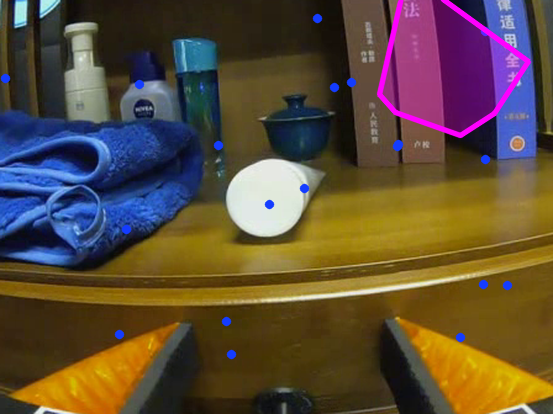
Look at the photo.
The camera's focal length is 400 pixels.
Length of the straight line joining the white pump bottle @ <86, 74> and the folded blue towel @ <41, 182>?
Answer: 22.8 cm
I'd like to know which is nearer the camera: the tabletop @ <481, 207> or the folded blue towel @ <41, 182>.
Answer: The folded blue towel
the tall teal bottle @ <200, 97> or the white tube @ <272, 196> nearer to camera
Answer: The white tube
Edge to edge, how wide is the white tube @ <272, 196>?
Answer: 3.7 cm
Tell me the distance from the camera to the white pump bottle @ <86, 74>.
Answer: 34.9 cm
